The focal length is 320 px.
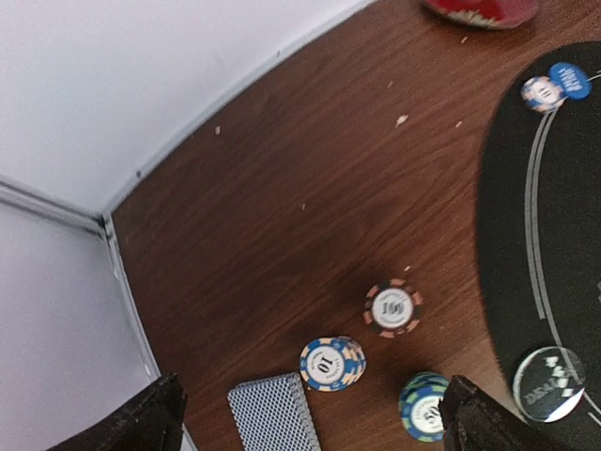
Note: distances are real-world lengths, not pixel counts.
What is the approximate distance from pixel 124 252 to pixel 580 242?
485 mm

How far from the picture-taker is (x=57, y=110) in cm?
26.7

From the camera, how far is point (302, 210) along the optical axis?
0.286 metres

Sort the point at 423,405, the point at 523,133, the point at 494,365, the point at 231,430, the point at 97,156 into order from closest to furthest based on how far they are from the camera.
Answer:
1. the point at 423,405
2. the point at 494,365
3. the point at 523,133
4. the point at 231,430
5. the point at 97,156

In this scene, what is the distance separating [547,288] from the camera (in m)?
0.199

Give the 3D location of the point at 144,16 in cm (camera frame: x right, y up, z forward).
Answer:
(-17.4, 23.0, 24.7)

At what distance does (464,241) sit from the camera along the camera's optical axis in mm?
233

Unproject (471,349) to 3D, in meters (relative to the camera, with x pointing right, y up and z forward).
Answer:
(0.125, -0.088, 0.211)

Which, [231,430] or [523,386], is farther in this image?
[231,430]

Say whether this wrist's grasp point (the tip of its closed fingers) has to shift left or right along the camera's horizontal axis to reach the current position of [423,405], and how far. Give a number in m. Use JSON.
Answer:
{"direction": "right", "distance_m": 0.072}

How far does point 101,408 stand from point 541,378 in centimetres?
39.4

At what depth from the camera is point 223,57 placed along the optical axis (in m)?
0.344

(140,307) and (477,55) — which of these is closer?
(477,55)

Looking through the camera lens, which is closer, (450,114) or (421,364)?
(421,364)

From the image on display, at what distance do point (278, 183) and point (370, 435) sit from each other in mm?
241

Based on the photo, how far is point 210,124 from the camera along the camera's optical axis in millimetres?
355

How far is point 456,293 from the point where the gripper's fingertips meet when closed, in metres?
0.175

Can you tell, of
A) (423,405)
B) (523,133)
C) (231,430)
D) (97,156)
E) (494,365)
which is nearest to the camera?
(423,405)

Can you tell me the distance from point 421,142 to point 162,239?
0.290 m

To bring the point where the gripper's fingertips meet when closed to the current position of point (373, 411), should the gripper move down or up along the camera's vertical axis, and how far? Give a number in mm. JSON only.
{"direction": "down", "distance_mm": 87}

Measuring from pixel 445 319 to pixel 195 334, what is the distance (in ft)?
0.757

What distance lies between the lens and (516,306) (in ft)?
0.673

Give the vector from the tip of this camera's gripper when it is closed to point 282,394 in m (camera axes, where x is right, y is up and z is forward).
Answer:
(-0.023, -0.075, 0.139)

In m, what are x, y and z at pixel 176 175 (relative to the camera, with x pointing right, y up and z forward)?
(-0.160, 0.072, 0.353)

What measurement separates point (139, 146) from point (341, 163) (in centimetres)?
28.5

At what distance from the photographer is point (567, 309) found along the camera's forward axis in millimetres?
189

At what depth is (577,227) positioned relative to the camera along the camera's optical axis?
199mm
